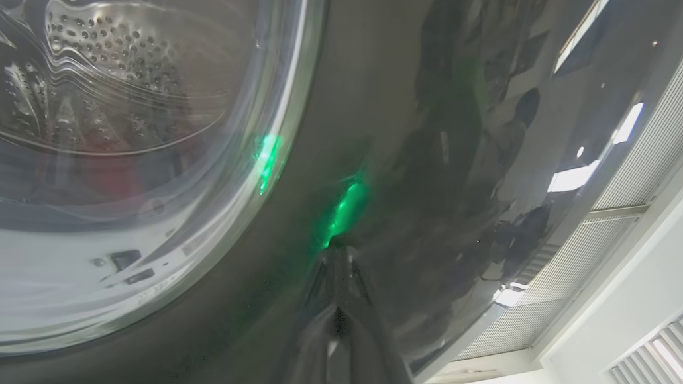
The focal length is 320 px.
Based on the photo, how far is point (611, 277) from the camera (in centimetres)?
204.5

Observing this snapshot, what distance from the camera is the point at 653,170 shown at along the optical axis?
1.679m

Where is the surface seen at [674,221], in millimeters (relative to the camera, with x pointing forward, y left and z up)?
(1709, -1849, -156)

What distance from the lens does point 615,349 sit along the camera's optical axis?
2012 mm

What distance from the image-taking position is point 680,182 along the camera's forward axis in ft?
5.498

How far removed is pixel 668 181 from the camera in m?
1.731

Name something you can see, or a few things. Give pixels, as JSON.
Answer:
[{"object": "bulging glass window", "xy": [79, 137]}]

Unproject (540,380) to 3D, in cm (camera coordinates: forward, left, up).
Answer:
(252.6, -169.0, -159.1)

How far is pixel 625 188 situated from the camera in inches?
68.23

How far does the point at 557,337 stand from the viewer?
2471 mm

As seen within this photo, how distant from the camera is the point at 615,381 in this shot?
2009 millimetres

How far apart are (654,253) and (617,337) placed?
2.131 feet

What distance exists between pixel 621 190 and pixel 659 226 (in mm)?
361
